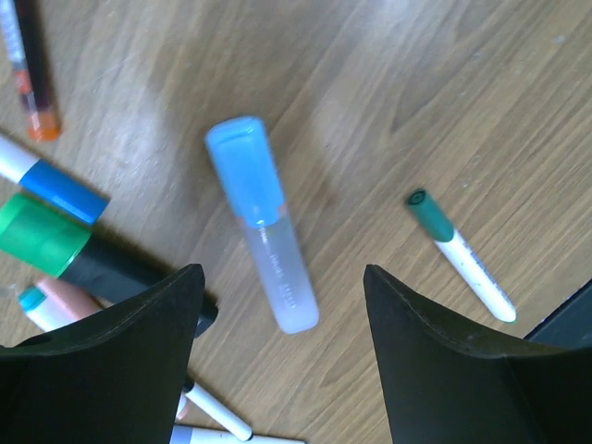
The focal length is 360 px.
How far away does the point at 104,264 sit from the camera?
15.9 centimetres

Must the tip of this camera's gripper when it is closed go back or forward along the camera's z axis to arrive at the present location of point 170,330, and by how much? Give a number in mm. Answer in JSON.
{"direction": "back", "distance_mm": 37}

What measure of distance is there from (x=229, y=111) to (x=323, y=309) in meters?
0.122

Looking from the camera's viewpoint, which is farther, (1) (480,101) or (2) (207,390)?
(2) (207,390)

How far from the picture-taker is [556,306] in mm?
245

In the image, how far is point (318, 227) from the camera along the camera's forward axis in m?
0.184

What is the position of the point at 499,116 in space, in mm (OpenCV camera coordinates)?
(95, -52, 170)

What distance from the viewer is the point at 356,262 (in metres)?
0.199

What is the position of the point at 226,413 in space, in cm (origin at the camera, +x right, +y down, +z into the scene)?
(-4.7, 12.2, 23.4)

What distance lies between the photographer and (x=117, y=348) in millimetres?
80

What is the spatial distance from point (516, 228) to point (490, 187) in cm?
3.6

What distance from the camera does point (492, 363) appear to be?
5.3 cm

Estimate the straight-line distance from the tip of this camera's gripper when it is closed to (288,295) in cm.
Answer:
3.9

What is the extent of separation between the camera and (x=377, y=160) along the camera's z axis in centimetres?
17.1

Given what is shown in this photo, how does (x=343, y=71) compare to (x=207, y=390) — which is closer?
(x=343, y=71)

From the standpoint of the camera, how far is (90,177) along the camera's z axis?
0.504ft

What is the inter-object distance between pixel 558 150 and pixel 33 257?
0.829 ft

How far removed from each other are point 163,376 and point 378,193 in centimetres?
12.4

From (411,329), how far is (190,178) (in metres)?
0.114

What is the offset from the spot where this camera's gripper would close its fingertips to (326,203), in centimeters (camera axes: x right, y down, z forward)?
(2.0, -3.0, 2.9)

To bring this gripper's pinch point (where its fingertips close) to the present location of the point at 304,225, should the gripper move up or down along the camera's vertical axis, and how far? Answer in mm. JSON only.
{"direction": "up", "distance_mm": 19}

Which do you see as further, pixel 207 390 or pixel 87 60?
pixel 207 390

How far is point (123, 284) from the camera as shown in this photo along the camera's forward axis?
16.5cm

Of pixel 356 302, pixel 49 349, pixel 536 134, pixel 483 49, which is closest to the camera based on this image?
pixel 49 349

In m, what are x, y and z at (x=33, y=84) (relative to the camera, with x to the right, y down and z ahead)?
(-0.094, -0.050, 0.127)

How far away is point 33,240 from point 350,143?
0.460ft

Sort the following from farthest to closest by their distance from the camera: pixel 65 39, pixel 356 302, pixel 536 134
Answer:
pixel 356 302 > pixel 536 134 > pixel 65 39
